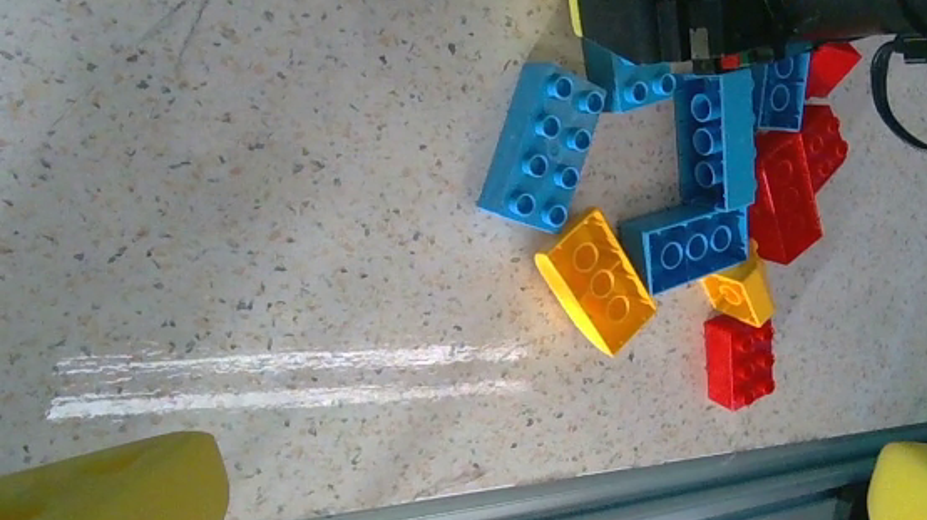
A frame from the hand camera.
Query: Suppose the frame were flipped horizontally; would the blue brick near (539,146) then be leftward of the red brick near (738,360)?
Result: no
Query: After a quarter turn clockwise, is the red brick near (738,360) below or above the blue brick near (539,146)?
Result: below
